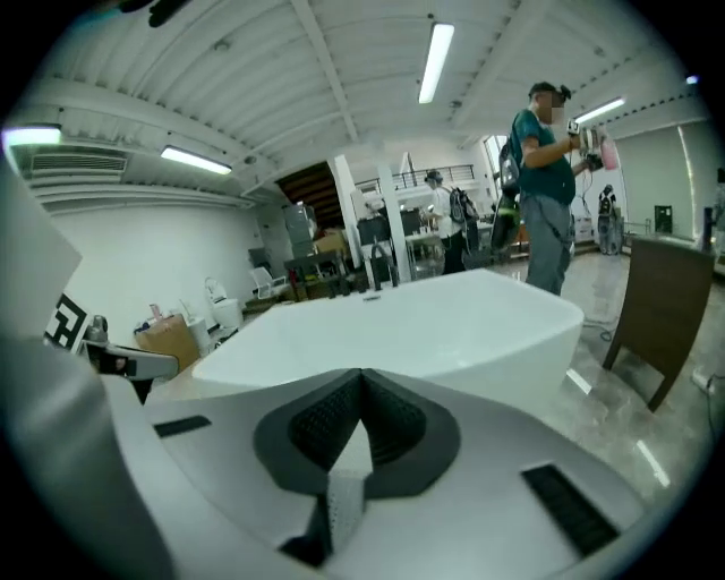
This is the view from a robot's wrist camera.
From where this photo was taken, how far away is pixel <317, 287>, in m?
3.46
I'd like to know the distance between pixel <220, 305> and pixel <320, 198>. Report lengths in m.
3.46
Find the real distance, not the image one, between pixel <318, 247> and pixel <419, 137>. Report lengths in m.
3.00
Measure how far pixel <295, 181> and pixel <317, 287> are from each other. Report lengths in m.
2.58
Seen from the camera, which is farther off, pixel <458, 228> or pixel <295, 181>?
pixel <295, 181>
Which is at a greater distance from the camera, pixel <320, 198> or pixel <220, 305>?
pixel <320, 198>
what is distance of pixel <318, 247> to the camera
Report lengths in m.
3.23
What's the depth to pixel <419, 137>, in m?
2.65
